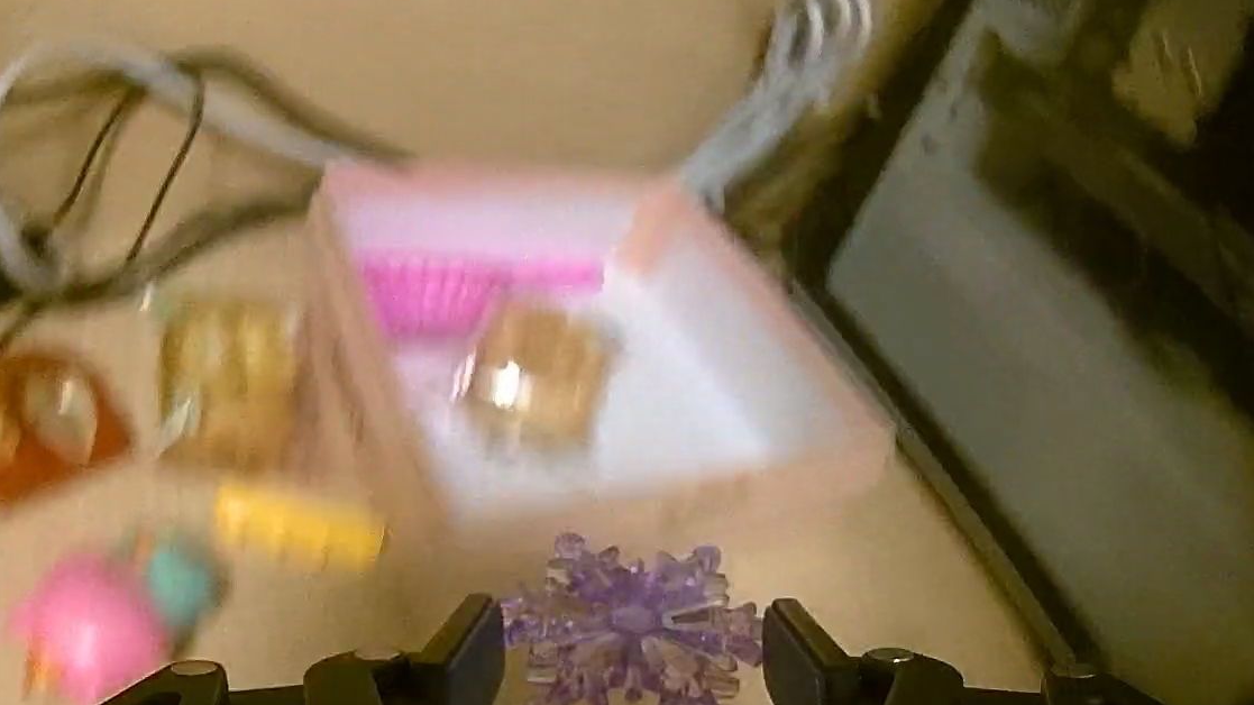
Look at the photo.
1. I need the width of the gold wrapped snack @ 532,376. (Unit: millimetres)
58
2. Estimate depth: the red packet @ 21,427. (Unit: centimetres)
25
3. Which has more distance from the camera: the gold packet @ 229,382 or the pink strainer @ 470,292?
pink strainer
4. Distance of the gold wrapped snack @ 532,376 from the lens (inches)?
14
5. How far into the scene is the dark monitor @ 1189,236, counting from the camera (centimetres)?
31
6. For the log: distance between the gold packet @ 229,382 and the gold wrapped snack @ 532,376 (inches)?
5
